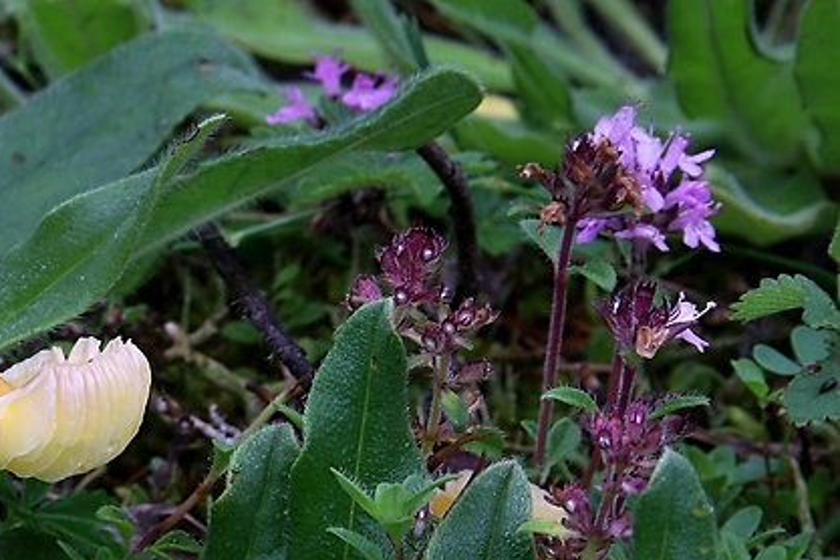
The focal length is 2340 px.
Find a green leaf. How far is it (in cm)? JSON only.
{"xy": [158, 220], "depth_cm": 24.6}
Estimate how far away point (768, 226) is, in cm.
30.1
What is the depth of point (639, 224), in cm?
23.0
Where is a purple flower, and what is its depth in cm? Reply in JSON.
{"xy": [633, 186], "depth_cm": 21.8}
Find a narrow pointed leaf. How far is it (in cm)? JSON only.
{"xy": [35, 164], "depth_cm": 28.3}
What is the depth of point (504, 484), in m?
0.20
